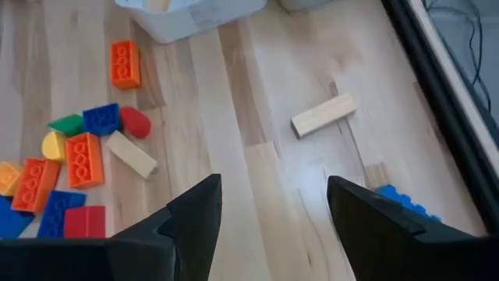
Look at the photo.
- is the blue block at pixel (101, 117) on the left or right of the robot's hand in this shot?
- Left
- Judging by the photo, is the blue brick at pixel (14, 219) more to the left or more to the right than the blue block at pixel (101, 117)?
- Left
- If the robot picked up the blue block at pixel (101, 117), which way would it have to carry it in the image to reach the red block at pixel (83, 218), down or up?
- Down
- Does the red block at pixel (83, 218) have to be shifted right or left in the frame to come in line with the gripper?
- Right
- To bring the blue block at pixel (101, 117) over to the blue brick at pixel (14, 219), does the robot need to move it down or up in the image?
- Down
